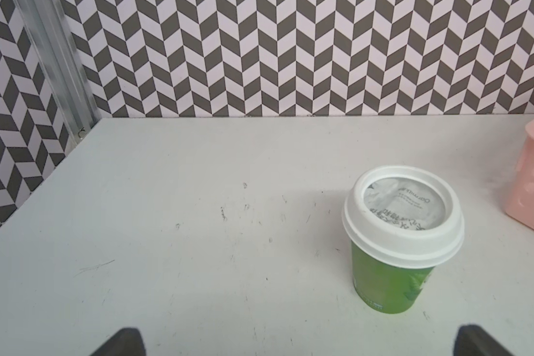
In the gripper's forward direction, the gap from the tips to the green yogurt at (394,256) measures 7 cm.
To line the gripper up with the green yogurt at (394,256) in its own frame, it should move 6 cm to the right and 4 cm down.
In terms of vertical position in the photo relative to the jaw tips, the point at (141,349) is further down.
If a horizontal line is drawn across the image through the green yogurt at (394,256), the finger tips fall below it.
